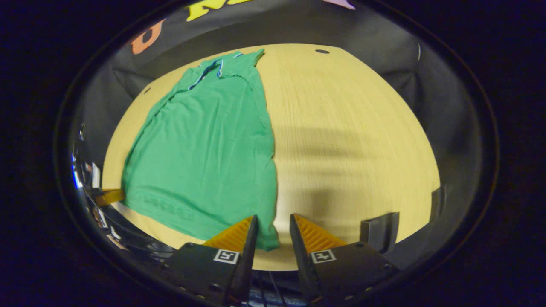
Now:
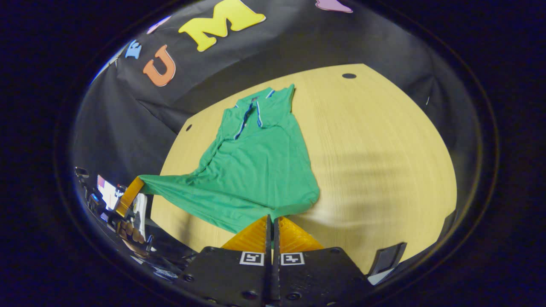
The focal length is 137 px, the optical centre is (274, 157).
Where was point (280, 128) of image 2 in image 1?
[239, 77]
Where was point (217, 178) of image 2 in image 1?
[161, 128]
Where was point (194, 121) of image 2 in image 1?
[154, 84]
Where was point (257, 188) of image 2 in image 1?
[200, 131]
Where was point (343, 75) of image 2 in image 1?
[316, 50]
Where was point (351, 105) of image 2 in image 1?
[319, 68]
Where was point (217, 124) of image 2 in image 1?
[175, 81]
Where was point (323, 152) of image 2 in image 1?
[283, 96]
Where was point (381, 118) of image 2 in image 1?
[350, 81]
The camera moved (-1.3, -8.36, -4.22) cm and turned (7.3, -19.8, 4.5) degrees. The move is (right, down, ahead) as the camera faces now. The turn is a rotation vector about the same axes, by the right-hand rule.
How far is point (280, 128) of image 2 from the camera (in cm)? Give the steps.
In image 1: (239, 77)
Lens distortion: too large to triangulate
Estimated depth ≈ 33.3 cm
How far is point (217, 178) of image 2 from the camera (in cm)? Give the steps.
In image 1: (161, 128)
Lens distortion: too large to triangulate
Estimated depth ≈ 32.2 cm
